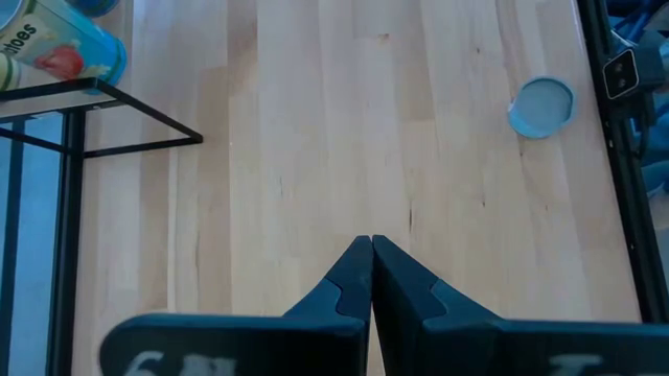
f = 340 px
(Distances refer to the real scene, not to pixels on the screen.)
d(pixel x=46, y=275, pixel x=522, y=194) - 655 millimeters
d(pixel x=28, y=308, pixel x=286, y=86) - 487 millimeters
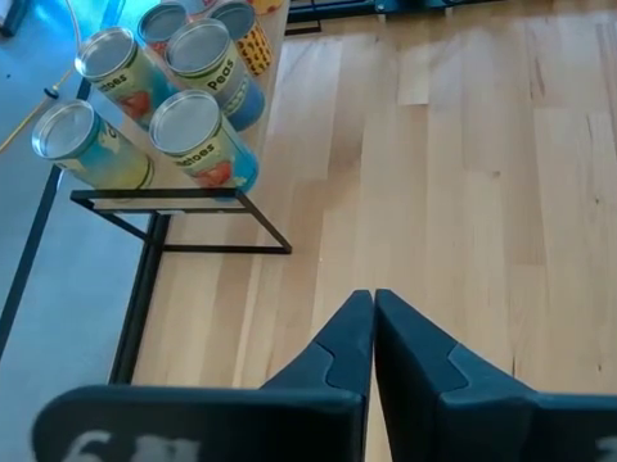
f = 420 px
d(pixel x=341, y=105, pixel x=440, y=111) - 150 millimeters
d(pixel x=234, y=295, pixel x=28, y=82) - 2346 millimeters
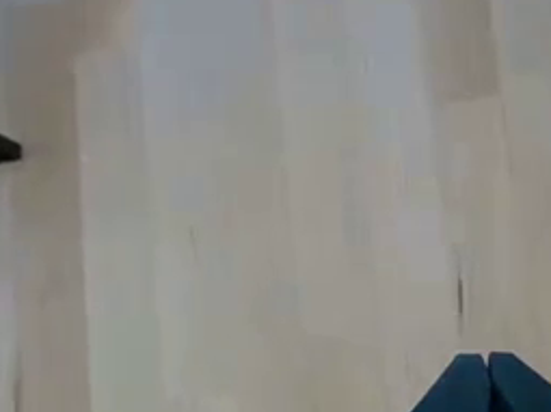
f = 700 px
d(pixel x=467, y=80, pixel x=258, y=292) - 187 millimeters
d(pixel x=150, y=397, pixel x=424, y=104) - 252 millimeters
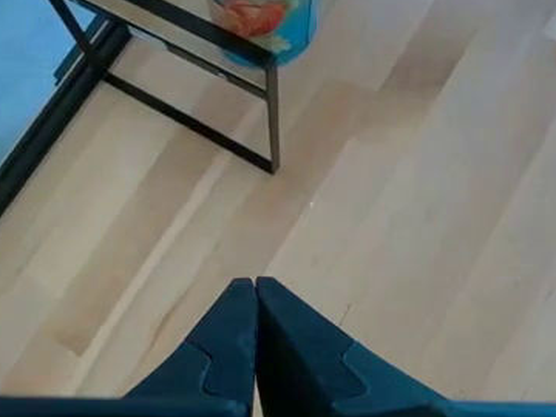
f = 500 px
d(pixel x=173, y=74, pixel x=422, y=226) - 270 millimeters
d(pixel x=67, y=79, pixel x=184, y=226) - 187 millimeters
